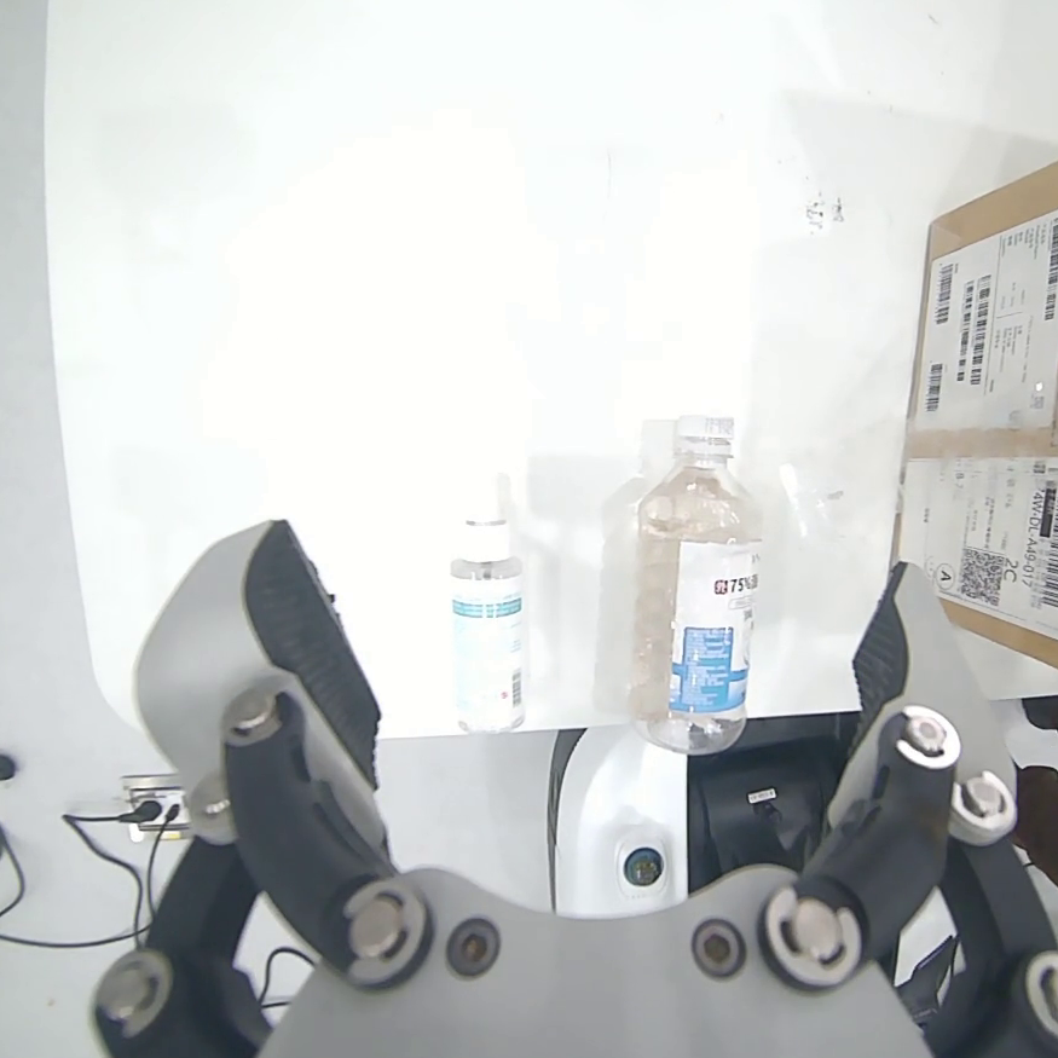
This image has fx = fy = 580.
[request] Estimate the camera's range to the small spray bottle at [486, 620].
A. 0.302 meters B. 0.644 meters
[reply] A.
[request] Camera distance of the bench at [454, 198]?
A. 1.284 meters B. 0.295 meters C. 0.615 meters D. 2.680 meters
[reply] B.
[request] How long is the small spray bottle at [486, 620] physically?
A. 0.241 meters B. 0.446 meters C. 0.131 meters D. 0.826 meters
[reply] C.
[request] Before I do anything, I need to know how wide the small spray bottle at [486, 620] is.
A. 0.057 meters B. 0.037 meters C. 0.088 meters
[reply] B.
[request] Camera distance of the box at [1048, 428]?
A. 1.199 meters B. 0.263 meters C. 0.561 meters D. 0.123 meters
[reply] B.
